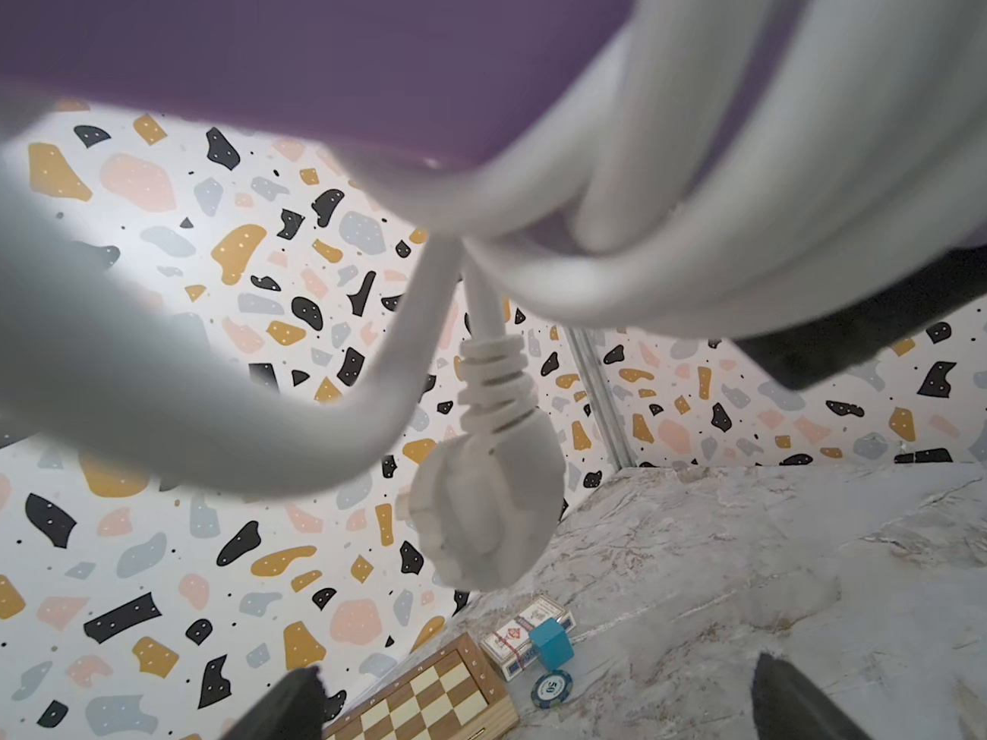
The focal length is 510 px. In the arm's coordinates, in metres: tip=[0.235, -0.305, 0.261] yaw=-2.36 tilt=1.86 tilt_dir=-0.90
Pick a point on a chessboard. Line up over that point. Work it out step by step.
Chessboard: pixel (441, 712)
Where the gripper would land: below the picture
Gap right in the picture ≈ -0.174 m
Gap up in the picture ≈ 0.314 m
Picture right, in the arm's axes = (cos(yaw), sin(yaw)) = (cos(-2.36), sin(-2.36)) = (-0.710, -0.704)
Picture up, in the arm's axes = (-sin(yaw), cos(yaw)) = (0.704, -0.710)
Move = gap right · picture right + gap up · picture up = -0.174 · (-0.710, -0.704) + 0.314 · (0.704, -0.710) = (0.345, -0.100) m
New position = tip + move = (0.235, -0.305) + (0.345, -0.100) = (0.580, -0.405) m
Distance to move = √(0.345² + (-0.100)²) = 0.359 m
Lined up already (within 0.02 m)? 0.359 ≥ 0.02, so no
